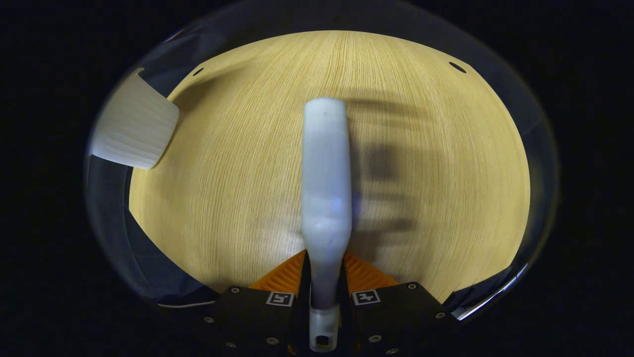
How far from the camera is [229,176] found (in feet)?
0.560

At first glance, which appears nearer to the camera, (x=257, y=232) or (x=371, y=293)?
(x=371, y=293)

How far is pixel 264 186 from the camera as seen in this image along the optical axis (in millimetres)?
163

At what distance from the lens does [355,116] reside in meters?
0.162

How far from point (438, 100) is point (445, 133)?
2.68 inches

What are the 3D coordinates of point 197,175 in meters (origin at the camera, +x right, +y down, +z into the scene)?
(-0.174, -0.011, 0.180)

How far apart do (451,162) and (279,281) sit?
219 millimetres

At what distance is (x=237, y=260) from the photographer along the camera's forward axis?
155 millimetres

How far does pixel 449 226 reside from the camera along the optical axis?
129 millimetres

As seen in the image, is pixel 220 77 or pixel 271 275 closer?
pixel 271 275

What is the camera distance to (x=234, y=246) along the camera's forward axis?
0.518 feet

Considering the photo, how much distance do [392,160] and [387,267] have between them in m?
0.128

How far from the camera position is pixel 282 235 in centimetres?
15.3

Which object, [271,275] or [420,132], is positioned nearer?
[271,275]

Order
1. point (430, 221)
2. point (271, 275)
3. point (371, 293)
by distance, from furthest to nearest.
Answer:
point (430, 221) > point (271, 275) > point (371, 293)

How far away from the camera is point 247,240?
0.514 ft

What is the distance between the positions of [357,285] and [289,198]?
11.1cm

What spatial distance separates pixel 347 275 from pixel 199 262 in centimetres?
22.7

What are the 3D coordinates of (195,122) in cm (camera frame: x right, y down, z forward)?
(-22.0, -12.3, 20.1)

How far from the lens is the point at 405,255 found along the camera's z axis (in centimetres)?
13.3

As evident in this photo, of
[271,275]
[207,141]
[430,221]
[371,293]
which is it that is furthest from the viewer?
[207,141]

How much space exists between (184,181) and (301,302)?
24.8cm

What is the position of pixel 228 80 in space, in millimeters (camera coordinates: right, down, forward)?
(-174, -226, 208)
